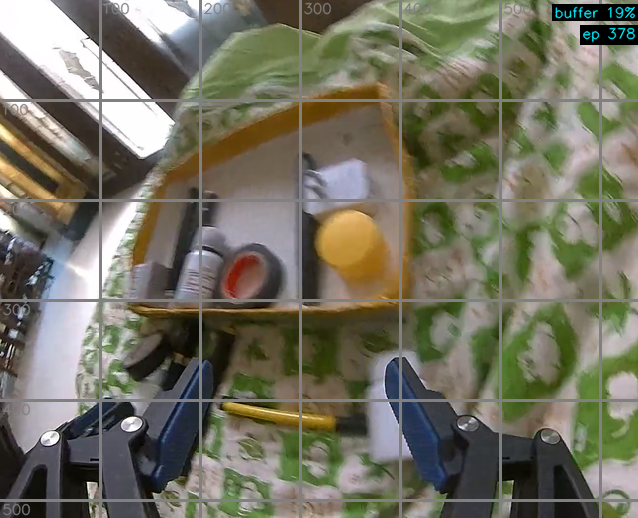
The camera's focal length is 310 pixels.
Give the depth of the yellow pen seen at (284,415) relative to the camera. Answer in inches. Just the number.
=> 7.2
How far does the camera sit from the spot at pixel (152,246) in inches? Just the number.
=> 12.9
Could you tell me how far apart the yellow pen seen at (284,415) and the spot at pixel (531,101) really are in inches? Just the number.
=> 11.0
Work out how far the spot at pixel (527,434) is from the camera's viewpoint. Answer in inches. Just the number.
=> 3.7
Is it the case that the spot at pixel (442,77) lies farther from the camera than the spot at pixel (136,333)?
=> No
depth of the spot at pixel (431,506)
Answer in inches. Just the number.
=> 4.2
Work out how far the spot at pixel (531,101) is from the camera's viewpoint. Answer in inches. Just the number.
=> 6.2
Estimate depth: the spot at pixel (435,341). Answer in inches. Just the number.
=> 6.7
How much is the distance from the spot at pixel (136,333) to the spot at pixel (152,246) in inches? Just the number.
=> 4.1
